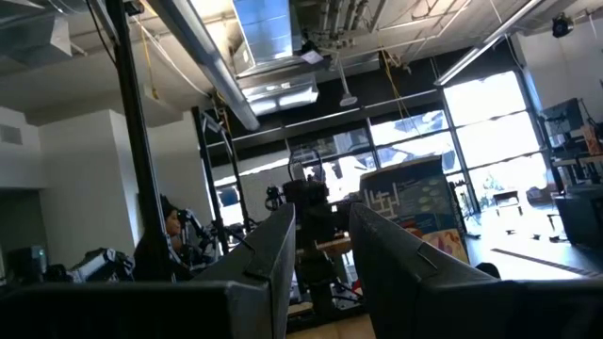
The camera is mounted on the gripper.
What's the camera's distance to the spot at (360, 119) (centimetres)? 420.0cm
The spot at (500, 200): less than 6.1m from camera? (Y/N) Y
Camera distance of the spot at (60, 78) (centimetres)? 249.4cm
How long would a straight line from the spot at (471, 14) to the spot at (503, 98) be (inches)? 50.2in
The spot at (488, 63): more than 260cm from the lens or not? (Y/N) Y
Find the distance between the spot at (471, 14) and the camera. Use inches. 132.1in
